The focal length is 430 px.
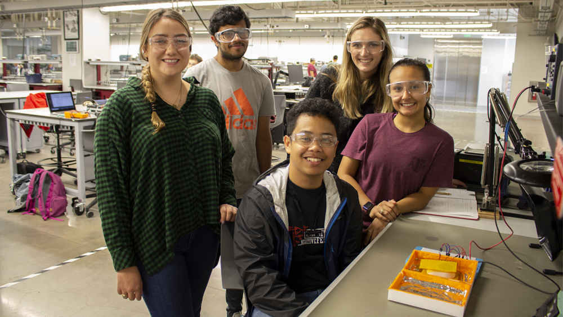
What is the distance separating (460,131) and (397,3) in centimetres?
438

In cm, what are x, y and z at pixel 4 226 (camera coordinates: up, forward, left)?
(-60, 377, 244)

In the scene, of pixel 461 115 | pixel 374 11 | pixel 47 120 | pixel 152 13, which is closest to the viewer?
pixel 152 13

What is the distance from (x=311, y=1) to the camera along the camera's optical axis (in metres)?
12.4

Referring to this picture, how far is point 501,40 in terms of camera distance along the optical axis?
16312 mm

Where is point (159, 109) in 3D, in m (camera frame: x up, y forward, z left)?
(0.15, 1.32, 0.38)

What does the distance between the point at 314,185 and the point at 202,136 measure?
0.41m

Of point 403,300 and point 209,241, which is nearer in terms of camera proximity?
point 403,300

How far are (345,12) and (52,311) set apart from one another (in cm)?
909

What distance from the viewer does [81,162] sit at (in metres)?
4.02

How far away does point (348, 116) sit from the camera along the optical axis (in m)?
1.96

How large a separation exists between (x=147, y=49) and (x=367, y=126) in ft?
3.03

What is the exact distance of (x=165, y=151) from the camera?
128 cm

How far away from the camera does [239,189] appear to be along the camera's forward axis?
2055 mm

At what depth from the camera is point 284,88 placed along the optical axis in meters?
7.96

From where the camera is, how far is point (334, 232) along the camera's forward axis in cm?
144

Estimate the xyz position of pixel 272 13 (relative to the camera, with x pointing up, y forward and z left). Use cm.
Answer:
(346, 1021, 21)

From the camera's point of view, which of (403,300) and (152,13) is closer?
(403,300)

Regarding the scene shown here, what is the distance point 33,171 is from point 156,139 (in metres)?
4.27

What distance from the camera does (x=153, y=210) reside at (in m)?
1.28

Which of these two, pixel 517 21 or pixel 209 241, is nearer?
pixel 209 241

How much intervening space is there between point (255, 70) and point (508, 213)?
4.33ft

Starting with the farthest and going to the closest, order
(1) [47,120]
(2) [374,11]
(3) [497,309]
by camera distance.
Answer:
(2) [374,11] > (1) [47,120] > (3) [497,309]
